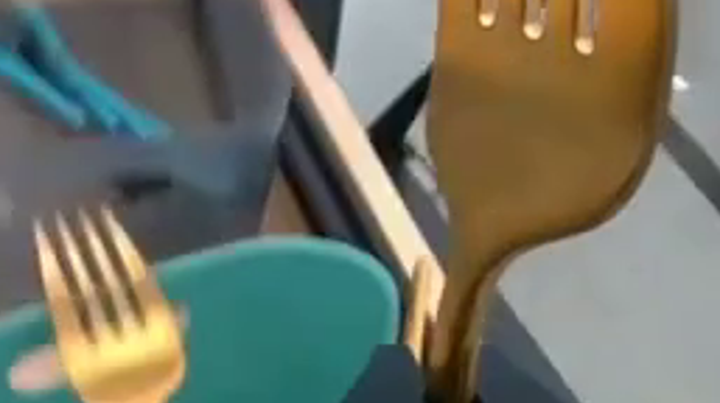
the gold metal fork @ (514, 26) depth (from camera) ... 88 mm.
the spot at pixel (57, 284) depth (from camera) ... 220 mm.
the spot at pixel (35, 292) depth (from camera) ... 301 mm.
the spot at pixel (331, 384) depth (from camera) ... 263 mm.
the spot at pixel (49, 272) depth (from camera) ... 221 mm.
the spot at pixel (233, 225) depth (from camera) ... 306 mm.
